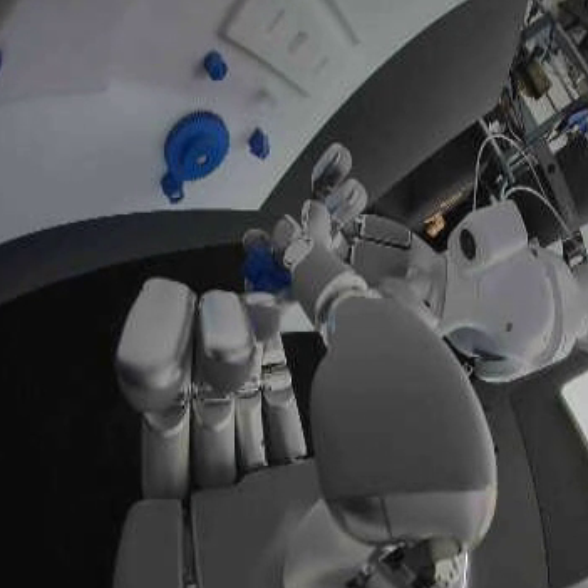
### How much distance separates the camera from the blue gear at (x=196, y=143) (millimeters)?
170 mm, roughly.

### Quick check: how far is the blue gear at (x=196, y=143) from the spot at pixel (x=354, y=81) (millimeters)?
Around 179 mm.

### In this picture, how far from the camera is the spot at pixel (x=354, y=81) (millimeters)?
The spot at pixel (x=354, y=81) sits about 212 mm away.

### which one is more distant the spot at pixel (x=429, y=190) or the spot at pixel (x=396, y=128)
The spot at pixel (x=429, y=190) is further away.

### Can you measure the spot at pixel (x=134, y=210) to the spot at pixel (x=193, y=103) (millimeters)?
That's roughly 109 mm.

### need distance the spot at pixel (x=396, y=128) to the spot at pixel (x=327, y=123)
[millimeters]
Somewhere around 168 mm.

### what is the distance from camera to the spot at pixel (x=391, y=205) minus the distance to the spot at pixel (x=327, y=123)
[millimeters]
936 mm more distance.

